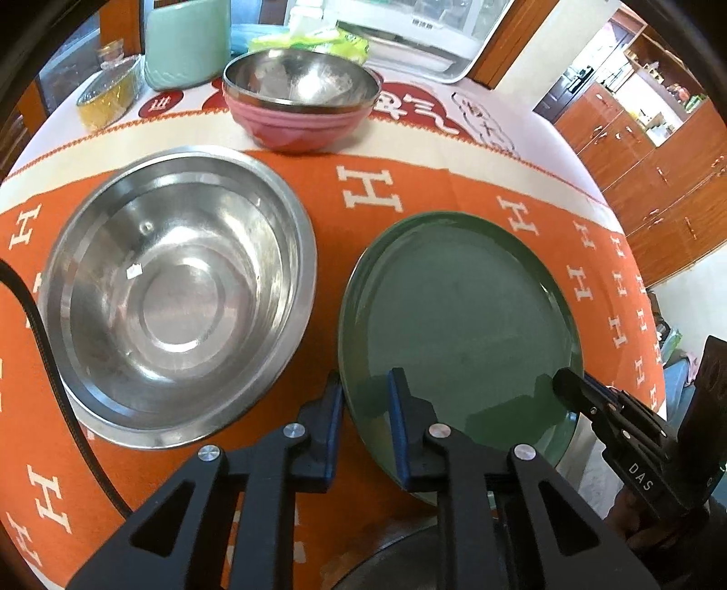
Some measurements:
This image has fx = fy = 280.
### does the green plate at column 459, row 317 exceed 26 centimetres in distance from the camera
Write 1 for yes and 0 for no.
0

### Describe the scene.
Black grippers reach over a table with an orange cloth patterned with white H shapes. A dark green plate and metal bowls sit on it, with a mint-green container and other items toward the back. Wooden cabinets are visible in the background at the upper right.

### which is nearer, the spot at column 541, row 295 or the spot at column 177, row 295
the spot at column 177, row 295

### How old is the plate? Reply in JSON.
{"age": null, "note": "can't tell from the photo"}

### is the spot at column 152, row 185 further away than 5 centimetres from cam
Write 1 for yes and 0 for no.
1

### Which is the far one, the spot at column 581, row 200 or the spot at column 313, row 105?
the spot at column 581, row 200

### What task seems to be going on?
Handling dishes on a table.

